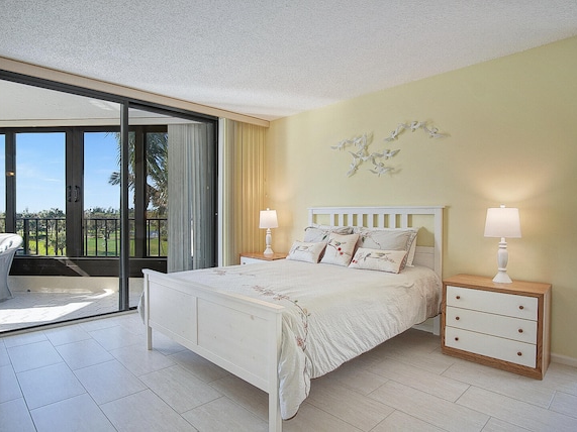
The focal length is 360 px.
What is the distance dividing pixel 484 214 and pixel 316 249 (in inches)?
64.1

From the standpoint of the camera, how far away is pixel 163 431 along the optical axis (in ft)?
6.32

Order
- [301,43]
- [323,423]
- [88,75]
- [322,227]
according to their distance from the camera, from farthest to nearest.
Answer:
[322,227] > [88,75] > [301,43] > [323,423]

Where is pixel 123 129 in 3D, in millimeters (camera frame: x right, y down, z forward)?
(-1888, -990, 4079)

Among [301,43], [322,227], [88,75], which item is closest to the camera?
[301,43]

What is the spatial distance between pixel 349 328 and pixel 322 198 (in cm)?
245

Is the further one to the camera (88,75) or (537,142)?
(88,75)

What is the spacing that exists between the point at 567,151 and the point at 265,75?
2660mm

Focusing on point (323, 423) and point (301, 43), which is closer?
point (323, 423)

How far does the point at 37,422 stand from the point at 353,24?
320 centimetres

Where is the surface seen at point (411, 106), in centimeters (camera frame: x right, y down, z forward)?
(128, -114, 375)

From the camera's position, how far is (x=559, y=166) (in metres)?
2.89

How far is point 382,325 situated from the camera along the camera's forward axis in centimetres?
267

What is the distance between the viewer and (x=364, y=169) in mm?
4158

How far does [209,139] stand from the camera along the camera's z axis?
16.3 ft

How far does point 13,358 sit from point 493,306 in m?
3.79

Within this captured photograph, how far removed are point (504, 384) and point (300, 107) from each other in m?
3.59

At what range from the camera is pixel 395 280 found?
299 cm

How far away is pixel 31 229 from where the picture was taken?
3836 millimetres

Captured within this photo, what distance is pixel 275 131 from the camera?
17.3 ft

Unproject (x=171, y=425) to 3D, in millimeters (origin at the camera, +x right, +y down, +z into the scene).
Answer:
(-652, 1166, 1985)

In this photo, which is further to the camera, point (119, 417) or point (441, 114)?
point (441, 114)

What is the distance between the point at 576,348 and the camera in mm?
2808
